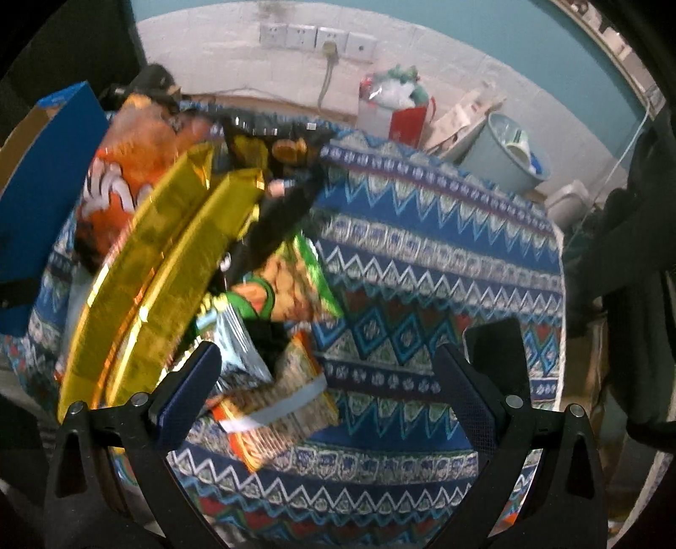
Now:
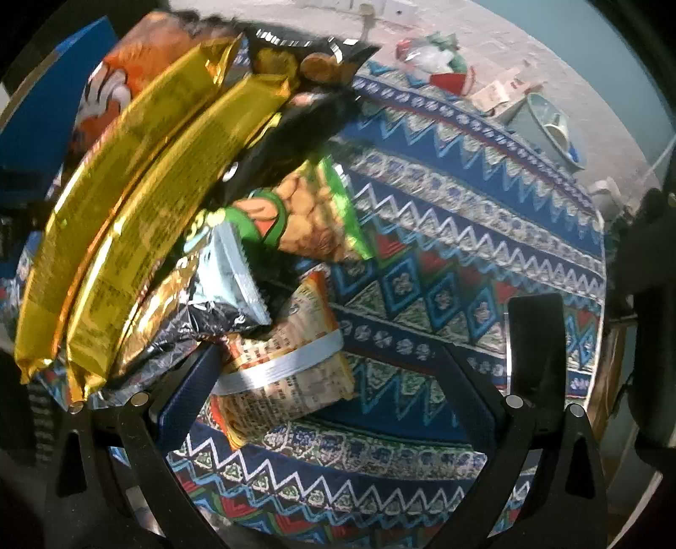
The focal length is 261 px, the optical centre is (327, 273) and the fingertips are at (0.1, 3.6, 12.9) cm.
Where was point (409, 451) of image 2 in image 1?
[392, 461]
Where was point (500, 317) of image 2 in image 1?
[460, 345]
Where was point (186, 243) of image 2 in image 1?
[199, 321]
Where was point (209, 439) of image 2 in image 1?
[230, 467]
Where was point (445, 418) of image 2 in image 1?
[420, 432]
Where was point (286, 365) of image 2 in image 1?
[286, 406]
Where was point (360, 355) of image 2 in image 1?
[342, 390]
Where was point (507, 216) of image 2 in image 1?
[462, 255]
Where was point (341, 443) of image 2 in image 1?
[335, 459]
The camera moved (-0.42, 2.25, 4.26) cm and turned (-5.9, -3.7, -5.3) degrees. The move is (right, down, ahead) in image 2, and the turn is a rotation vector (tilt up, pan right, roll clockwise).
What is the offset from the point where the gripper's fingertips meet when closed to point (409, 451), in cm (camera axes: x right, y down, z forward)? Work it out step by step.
Match in image 1: (392, 461)
Lens distortion: too large to triangulate
Depth ≈ 14.2 cm
Right of the camera ≈ 5.6 cm
Down from the camera ≈ 12.2 cm
From the fingertips = (right, down, depth) - fingertips = (5.6, 12.2, 14.2) - (0.1, 3.6, 12.9) = (5.5, 8.6, 1.3) cm
Between the fingers? no
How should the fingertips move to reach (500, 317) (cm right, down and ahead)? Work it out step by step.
Match in image 1: (460, 345)
Lens distortion: too large to triangulate
Depth ≈ 17.2 cm
Right of the camera ≈ 13.7 cm
Down from the camera ≈ 3.5 cm
From the fingertips = (right, down, depth) - fingertips = (13.7, 3.5, 17.2) - (0.1, 3.6, 12.9) = (13.6, -0.1, 4.3) cm
Between the fingers? no
